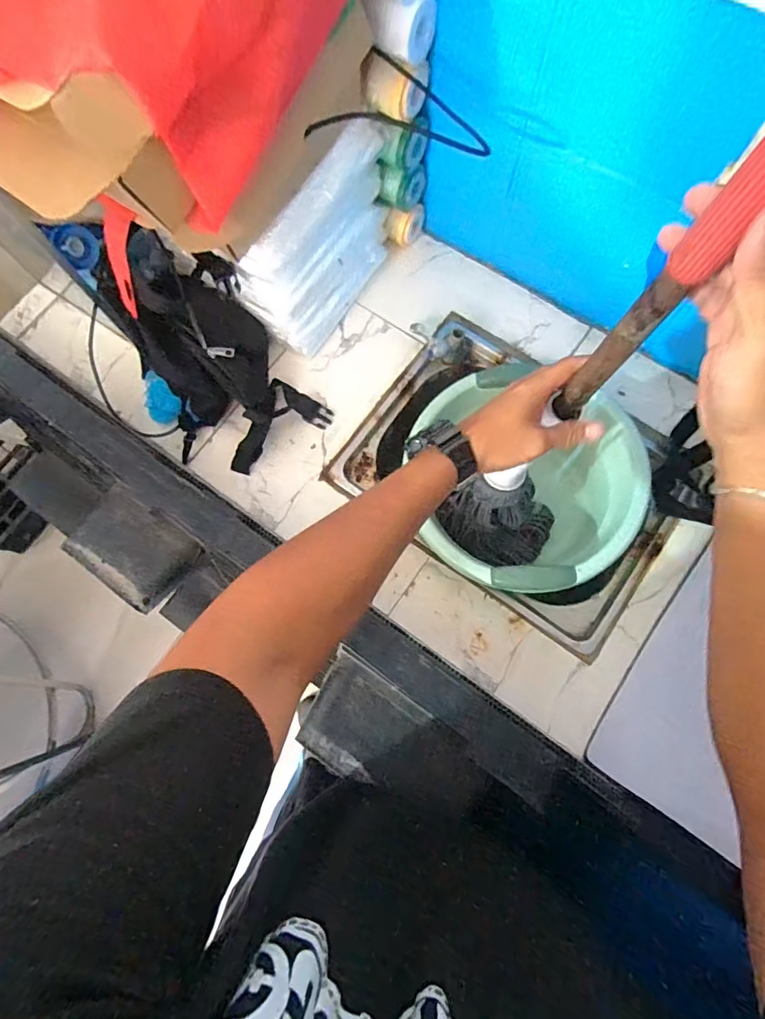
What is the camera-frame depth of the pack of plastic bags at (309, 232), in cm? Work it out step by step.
Edges: (383, 138), (247, 308)
Real size parallel to the image plane: about 33.2 cm
Size in the image = sqrt((383 - 247)^2 + (308 - 138)^2) = 218 px
Focal length: about 480 px
Depth = focal length * real size / size in the image = 480 * 33.2 / 218 = 73.1 cm
